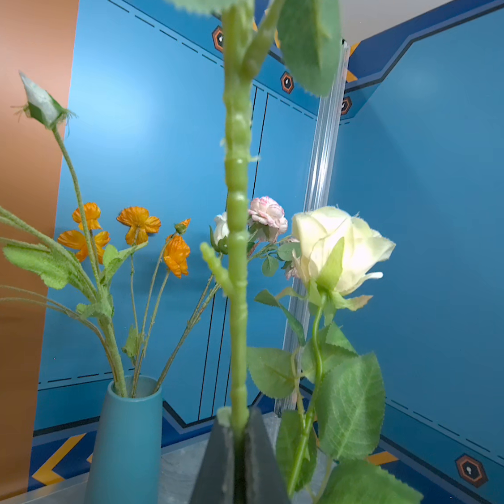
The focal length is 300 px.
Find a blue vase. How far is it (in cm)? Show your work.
Location: (120, 503)
Edge pixels: (94, 450), (160, 455)
Span in pixels = √((160 - 94)² + (455 - 450)²) = 66 px
True span ≈ 8.2 cm
Depth = focal length × true span / span in pixels = 300 × 8.2 / 66 = 37.3 cm
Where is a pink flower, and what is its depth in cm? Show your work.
Location: (266, 211)
Edge pixels: (259, 197), (278, 237)
Span in pixels = √((278 - 259)² + (237 - 197)²) = 44 px
True span ≈ 7.1 cm
Depth = focal length × true span / span in pixels = 300 × 7.1 / 44 = 48.4 cm
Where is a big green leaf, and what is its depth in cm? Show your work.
Location: (367, 498)
Edge pixels: (322, 493), (419, 493)
Span in pixels = 419 - 322 = 97 px
True span ≈ 4.4 cm
Depth = focal length × true span / span in pixels = 300 × 4.4 / 97 = 13.6 cm
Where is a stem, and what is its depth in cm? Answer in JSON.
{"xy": [93, 259], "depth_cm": 29.6}
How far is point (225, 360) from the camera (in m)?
0.726
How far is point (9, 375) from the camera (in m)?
0.464
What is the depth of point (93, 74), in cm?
48.1
